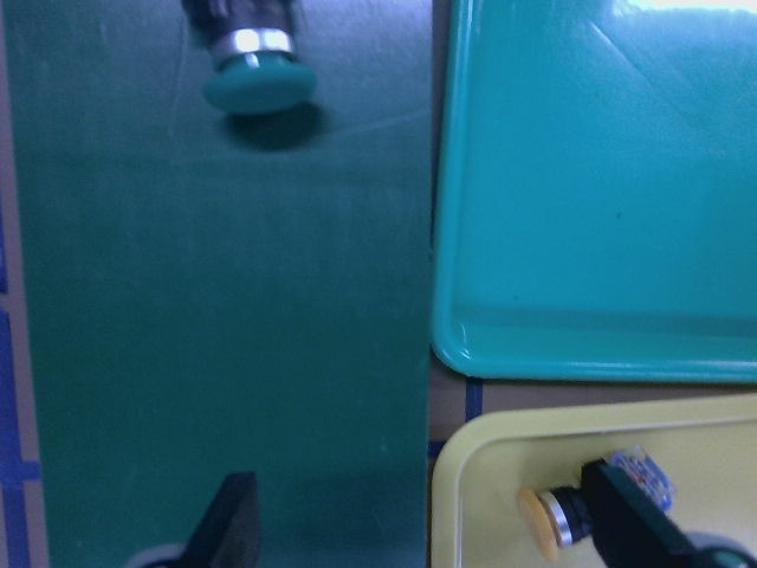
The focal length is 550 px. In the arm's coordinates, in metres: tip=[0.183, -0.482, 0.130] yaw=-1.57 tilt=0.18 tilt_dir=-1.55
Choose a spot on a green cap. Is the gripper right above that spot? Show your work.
Green cap: at (258, 83)
Going straight down, the gripper lands at: (382, 412)
Error right in the picture ≈ -0.045 m
Error up in the picture ≈ 0.125 m
Picture right, in the arm's axes = (cos(yaw), sin(yaw)) = (cos(-1.57), sin(-1.57)) = (0.001, -1.000)
Picture up, in the arm's axes = (-sin(yaw), cos(yaw)) = (1.000, 0.001)
Move = error right × picture right + error up × picture up = -0.045 × (0.001, -1.000) + 0.125 × (1.000, 0.001) = (0.125, 0.045) m
Target = tip + move = (0.183, -0.482) + (0.125, 0.045) = (0.308, -0.437) m
Distance to move = √(0.125² + 0.045²) = 0.133 m
Lined up (within 0.02 m)? 0.133 ≥ 0.02, so no
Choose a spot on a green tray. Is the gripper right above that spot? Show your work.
Green tray: at (597, 210)
Going straight down, the gripper lands at: (382, 412)
Error right in the picture ≈ 0.133 m
Error up in the picture ≈ 0.085 m
Picture right, in the arm's axes = (cos(yaw), sin(yaw)) = (cos(-1.57), sin(-1.57)) = (0.001, -1.000)
Picture up, in the arm's axes = (-sin(yaw), cos(yaw)) = (1.000, 0.001)
Move = error right × picture right + error up × picture up = 0.133 × (0.001, -1.000) + 0.085 × (1.000, 0.001) = (0.085, -0.133) m
Target = tip + move = (0.183, -0.482) + (0.085, -0.133) = (0.268, -0.615) m
Distance to move = √(0.085² + (-0.133)²) = 0.158 m
Lined up (within 0.02 m)? 0.158 ≥ 0.02, so no
